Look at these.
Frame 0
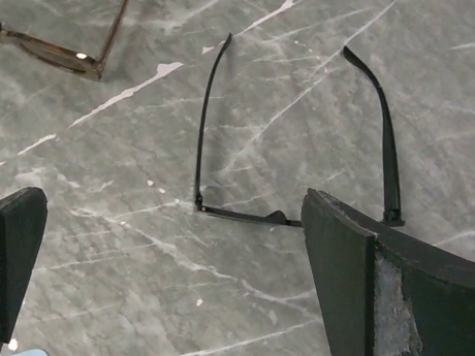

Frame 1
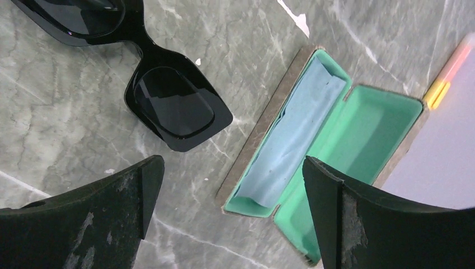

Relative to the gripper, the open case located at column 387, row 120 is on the right.
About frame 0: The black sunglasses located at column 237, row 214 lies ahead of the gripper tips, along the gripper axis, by 95 mm.
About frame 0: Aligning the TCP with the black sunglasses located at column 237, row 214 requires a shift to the right.
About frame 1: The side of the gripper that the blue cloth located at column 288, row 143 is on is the right.
